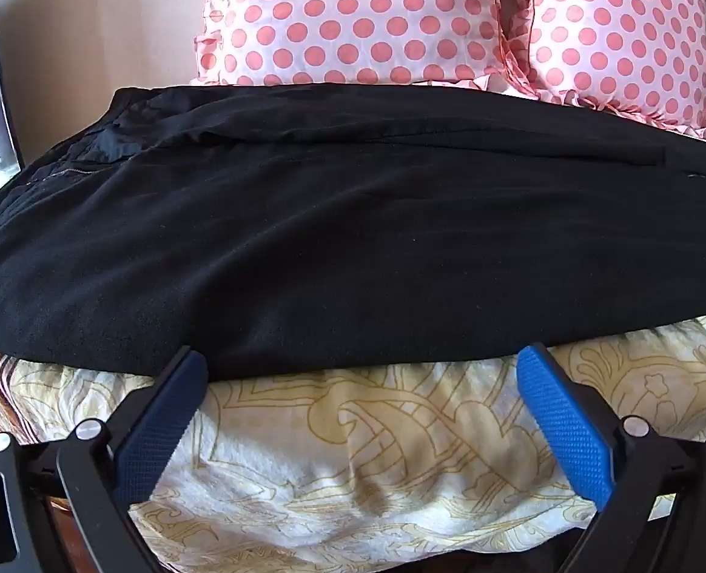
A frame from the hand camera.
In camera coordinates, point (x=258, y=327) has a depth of thirteen centimetres.
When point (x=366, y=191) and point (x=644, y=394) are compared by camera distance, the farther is point (x=366, y=191).
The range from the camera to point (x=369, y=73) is forty-five centimetres.
